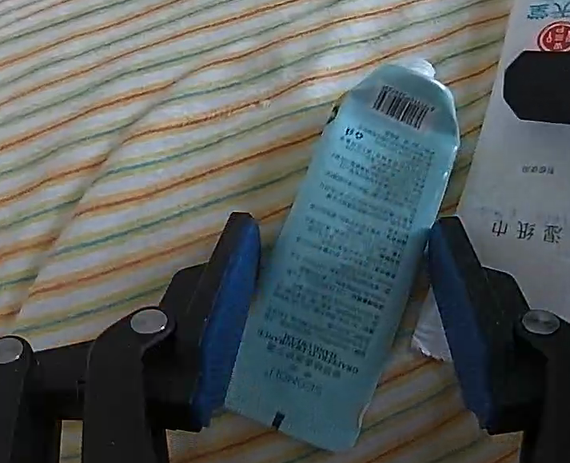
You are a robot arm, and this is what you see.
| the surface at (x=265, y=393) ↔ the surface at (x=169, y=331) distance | 41 millimeters |
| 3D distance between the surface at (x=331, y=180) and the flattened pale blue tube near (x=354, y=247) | 18 millimeters |
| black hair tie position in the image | not in the image |
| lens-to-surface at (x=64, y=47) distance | 153 millimeters |
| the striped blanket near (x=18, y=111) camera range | 146 millimeters |
